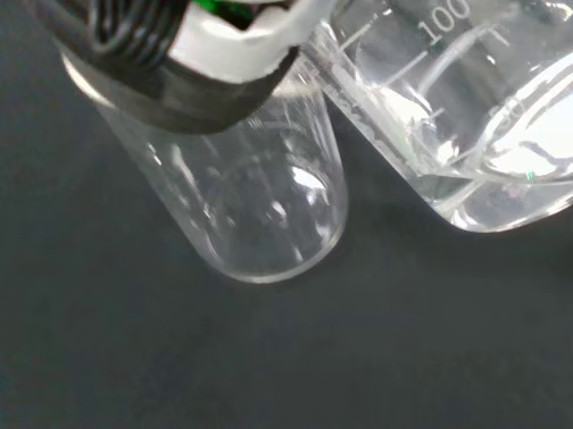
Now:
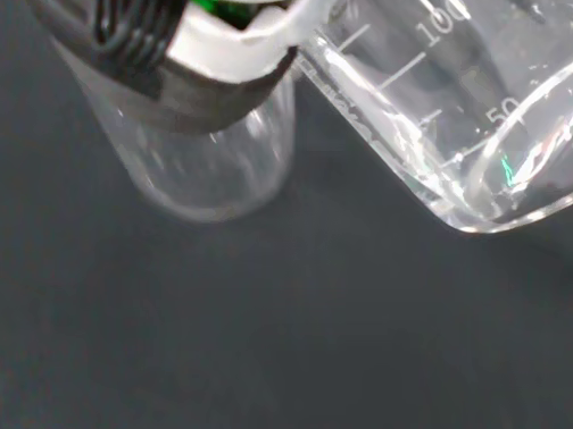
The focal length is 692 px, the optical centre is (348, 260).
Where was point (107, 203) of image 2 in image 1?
[176, 275]
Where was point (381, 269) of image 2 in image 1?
[447, 305]
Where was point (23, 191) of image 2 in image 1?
[101, 273]
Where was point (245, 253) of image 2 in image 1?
[307, 305]
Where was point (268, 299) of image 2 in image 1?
[334, 347]
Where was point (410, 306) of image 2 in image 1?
[483, 340]
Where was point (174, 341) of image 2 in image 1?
[243, 398]
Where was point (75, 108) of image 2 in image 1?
[146, 195]
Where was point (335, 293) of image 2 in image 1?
[402, 334]
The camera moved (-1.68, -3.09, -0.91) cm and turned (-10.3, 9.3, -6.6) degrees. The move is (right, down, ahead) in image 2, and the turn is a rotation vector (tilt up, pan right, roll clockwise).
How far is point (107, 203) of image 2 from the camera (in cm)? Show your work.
Match in image 1: (176, 275)
Lens distortion: small
Corrected for the turn = (176, 275) rotated by (10.3, -9.3, 6.6) degrees = (54, 119)
Disparity in y = 119 − 203 = -84 px
Pixels from centre = 119 − 260 = -141 px
Depth = (focal length × move down − pixels from centre × move ahead) / disparity = (692 × (-3.09) − (-141) × (-0.91)) / (-84) = (-2138.28 − 128.31) / (-84) = -2266.59 / (-84) = 27.0 cm
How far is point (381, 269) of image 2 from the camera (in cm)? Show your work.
Match in image 1: (447, 305)
Lens distortion: small
Corrected for the turn = (447, 305) rotated by (10.3, -9.3, 6.6) degrees = (335, 185)
Disparity in y = 185 − 269 = -84 px
Pixels from centre = 185 − 260 = -75 px
Depth = (focal length × move down − pixels from centre × move ahead) / disparity = (692 × (-3.09) − (-75) × (-0.91)) / (-84) = (-2138.28 − 68.25) / (-84) = -2206.53 / (-84) = 26.3 cm
